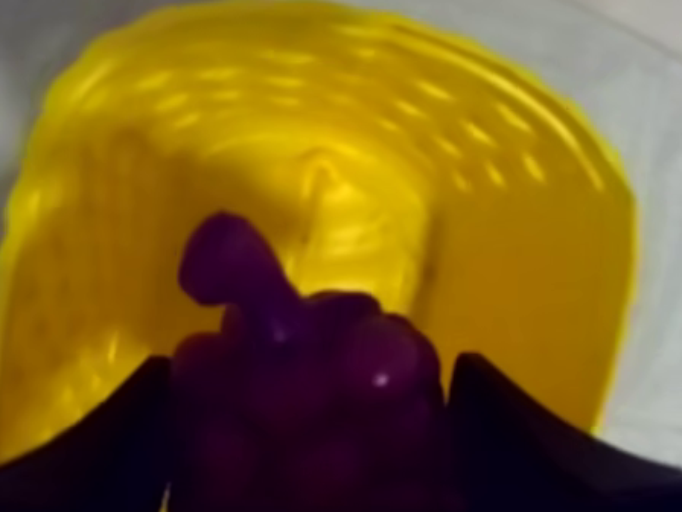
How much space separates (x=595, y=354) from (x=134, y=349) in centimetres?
19.2

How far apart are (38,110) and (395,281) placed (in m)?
0.190

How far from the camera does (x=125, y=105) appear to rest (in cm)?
18.3

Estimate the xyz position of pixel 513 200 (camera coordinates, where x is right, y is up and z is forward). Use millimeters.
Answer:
(69, 22, 228)

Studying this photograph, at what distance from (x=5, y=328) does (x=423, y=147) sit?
0.181 meters

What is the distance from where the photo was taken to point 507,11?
11.20 inches

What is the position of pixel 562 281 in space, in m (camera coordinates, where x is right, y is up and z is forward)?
(0.080, -0.009, 0.202)

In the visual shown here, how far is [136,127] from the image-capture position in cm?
20.3

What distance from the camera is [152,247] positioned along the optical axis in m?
0.255

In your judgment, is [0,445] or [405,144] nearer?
[0,445]

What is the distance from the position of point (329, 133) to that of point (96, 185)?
0.364 feet

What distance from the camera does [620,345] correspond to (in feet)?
0.571

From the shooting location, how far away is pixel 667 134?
301mm

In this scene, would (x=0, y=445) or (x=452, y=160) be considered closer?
(x=0, y=445)

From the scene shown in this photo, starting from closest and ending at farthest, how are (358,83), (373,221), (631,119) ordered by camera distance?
(358,83), (373,221), (631,119)

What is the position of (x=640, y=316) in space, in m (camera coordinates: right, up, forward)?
(0.169, -0.033, 0.299)

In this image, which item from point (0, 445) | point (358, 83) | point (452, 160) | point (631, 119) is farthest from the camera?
point (631, 119)

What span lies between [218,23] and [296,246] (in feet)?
0.415

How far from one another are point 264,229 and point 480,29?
15.0 cm

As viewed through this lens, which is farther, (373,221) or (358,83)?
(373,221)

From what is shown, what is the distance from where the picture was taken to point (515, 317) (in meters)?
0.225

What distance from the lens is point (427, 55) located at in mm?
178

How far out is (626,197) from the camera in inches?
6.88
